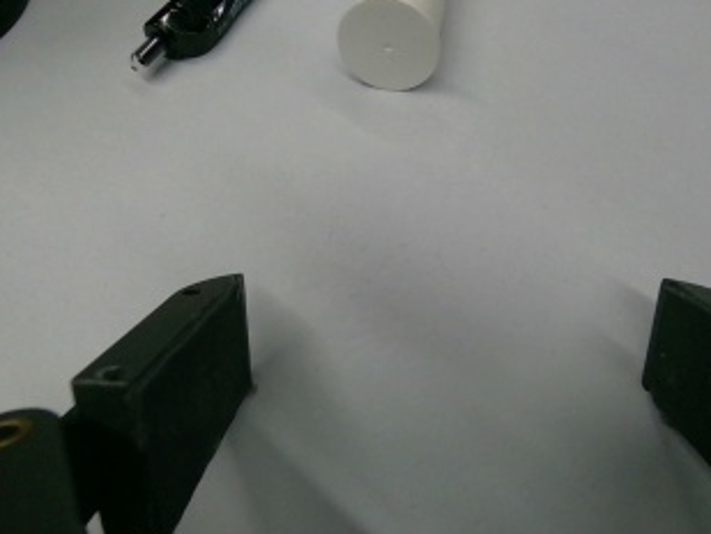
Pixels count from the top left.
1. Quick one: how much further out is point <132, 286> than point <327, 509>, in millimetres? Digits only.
25
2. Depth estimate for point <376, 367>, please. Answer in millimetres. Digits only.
100
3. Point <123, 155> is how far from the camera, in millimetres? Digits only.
133
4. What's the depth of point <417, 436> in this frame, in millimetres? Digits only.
93
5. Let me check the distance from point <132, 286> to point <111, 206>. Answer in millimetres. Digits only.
24
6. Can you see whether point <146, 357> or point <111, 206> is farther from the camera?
point <111, 206>
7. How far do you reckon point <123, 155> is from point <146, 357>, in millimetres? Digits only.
87
